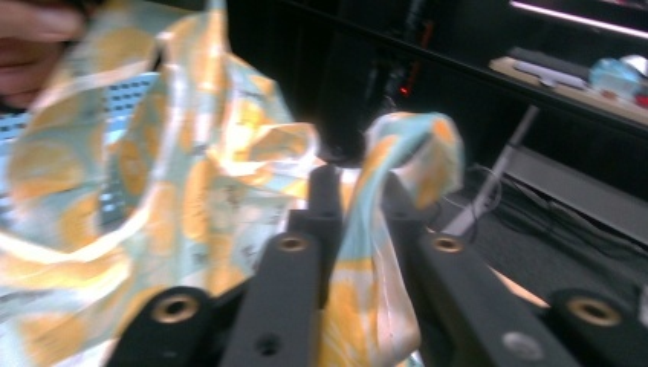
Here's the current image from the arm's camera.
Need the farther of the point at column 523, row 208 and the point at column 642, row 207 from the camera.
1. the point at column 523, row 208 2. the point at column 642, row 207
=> 1. the point at column 523, row 208
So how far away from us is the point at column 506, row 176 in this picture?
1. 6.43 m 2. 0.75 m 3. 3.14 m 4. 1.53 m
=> 4. 1.53 m
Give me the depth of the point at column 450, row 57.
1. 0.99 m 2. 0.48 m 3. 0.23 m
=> 1. 0.99 m
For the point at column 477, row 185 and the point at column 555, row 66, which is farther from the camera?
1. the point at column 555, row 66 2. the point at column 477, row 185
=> 2. the point at column 477, row 185
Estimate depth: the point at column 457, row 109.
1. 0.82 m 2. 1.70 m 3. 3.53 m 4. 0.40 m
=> 2. 1.70 m
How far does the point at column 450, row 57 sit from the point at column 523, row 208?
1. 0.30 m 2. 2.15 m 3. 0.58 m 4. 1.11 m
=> 4. 1.11 m
